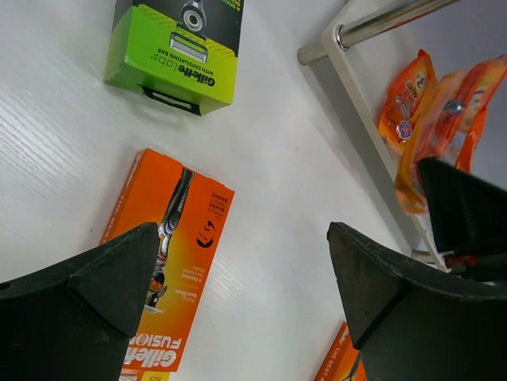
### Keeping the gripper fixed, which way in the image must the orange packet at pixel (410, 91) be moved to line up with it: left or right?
left

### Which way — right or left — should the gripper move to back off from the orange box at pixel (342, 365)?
left

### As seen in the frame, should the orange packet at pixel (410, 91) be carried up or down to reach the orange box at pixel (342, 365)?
down

